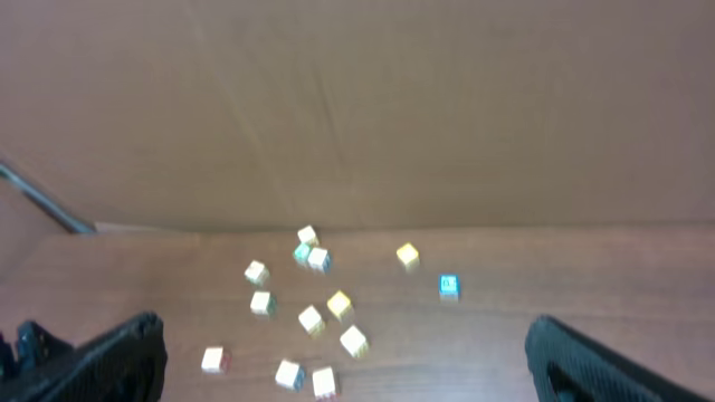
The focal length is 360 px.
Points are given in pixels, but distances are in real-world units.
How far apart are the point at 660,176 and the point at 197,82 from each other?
702 millimetres

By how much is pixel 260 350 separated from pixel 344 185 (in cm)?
31.5

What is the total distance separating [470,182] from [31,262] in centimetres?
107.4

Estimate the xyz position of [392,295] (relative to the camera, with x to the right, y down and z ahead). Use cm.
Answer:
(6.6, 16.5, 62.5)

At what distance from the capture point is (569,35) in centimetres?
40.6

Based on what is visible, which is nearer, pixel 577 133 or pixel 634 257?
pixel 577 133

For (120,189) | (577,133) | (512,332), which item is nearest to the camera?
(577,133)

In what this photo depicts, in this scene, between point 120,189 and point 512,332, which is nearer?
point 512,332

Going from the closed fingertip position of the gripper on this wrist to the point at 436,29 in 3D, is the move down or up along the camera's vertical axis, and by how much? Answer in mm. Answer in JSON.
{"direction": "up", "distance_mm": 235}

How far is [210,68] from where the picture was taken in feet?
1.683

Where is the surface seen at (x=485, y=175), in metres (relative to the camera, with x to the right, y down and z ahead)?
(0.211, -0.038, 0.583)

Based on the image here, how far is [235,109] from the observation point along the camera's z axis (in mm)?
561

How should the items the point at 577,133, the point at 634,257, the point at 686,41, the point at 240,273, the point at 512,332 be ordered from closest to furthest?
the point at 686,41
the point at 577,133
the point at 512,332
the point at 634,257
the point at 240,273

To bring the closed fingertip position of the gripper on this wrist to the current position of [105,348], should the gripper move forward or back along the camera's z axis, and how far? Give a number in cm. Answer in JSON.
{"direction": "back", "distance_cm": 2.3}

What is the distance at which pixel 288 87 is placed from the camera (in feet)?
1.693

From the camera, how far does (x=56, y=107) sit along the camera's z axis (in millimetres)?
631

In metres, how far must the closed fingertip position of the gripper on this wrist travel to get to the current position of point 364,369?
0.507

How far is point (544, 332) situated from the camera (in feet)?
0.286

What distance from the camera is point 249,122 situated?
1.891ft

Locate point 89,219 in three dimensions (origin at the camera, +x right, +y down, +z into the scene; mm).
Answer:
(-707, 53, 961)

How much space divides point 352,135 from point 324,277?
0.277 m

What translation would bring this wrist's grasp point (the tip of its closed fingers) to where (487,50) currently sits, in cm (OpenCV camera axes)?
(16.1, -21.4, 33.9)

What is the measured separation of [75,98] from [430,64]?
58.6cm

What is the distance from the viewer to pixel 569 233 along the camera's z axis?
0.629 m

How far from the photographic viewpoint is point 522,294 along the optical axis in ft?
1.884

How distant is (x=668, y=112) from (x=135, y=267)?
0.999 m

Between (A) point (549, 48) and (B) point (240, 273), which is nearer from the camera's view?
(A) point (549, 48)
